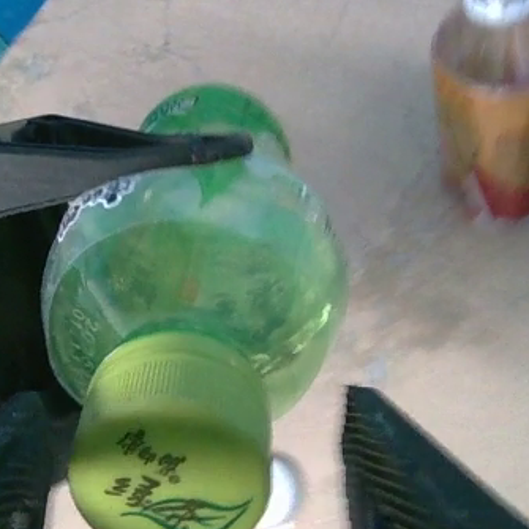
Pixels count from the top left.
**Question:** Depth to the amber bottle at (504, 97), please.
**Answer:** approximately 10.8 in

**Question:** How far left or right should I steer the arm to line up with the amber bottle at (504, 97)?
**Answer:** 5.4 in to the right

